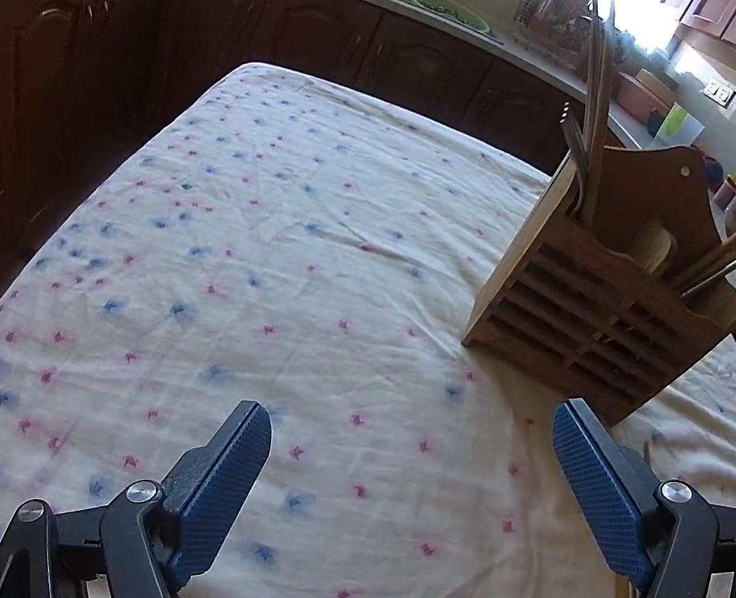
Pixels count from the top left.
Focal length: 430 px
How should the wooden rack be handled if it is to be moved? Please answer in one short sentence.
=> Keep it upright and steady so that the utensils inside do not fall out.
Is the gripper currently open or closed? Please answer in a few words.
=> It is open.
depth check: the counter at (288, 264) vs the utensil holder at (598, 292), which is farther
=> the counter
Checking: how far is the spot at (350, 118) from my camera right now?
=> 466 mm
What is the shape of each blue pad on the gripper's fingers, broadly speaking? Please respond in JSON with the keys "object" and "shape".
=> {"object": "blue gripper pad", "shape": "elongated with a rounded tip"}
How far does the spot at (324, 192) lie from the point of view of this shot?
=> 349 mm
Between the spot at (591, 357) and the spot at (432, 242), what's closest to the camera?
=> the spot at (591, 357)
